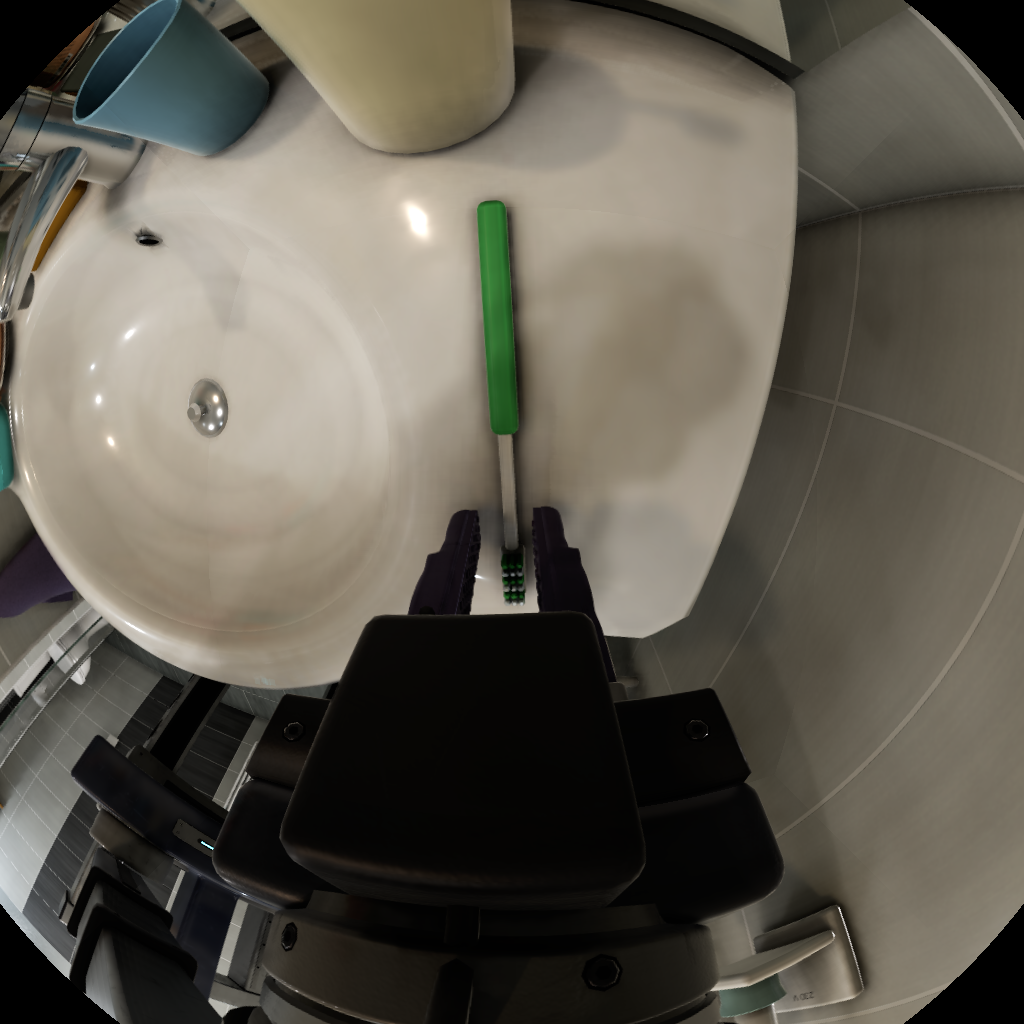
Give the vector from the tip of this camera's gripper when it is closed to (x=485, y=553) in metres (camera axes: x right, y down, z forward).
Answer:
(-0.011, 0.015, 0.024)

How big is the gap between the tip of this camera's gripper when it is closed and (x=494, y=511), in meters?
0.017

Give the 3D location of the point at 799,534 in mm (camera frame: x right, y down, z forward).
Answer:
(263, 21, 287)

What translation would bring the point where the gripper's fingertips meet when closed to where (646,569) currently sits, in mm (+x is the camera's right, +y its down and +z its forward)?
(74, 24, 28)

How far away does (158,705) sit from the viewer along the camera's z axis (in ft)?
4.770

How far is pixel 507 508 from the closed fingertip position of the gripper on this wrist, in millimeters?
10

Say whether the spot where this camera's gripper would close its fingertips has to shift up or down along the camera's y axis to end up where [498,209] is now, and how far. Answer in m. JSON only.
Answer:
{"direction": "up", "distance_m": 0.125}

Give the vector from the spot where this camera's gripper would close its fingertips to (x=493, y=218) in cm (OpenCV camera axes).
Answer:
(-0.5, -12.1, -4.6)

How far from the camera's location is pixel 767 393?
0.162 metres

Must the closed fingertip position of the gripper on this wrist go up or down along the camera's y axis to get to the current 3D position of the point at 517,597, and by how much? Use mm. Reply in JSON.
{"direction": "down", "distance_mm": 36}

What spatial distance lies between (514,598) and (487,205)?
0.175 m

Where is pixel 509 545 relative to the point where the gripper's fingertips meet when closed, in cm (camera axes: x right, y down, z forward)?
(0.1, 1.0, 1.4)

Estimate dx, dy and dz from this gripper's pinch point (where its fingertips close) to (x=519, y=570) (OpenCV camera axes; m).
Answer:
(0.006, 0.021, 0.009)

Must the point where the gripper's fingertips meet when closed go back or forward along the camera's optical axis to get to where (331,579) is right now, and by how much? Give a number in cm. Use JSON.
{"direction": "forward", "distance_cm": 7.7}

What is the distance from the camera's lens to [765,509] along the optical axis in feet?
1.128

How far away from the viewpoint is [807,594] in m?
0.264

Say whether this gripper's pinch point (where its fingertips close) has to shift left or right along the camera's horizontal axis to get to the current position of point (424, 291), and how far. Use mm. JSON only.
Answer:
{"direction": "left", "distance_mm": 34}

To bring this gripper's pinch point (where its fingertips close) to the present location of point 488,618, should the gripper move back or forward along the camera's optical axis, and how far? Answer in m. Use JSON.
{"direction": "back", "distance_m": 0.120}
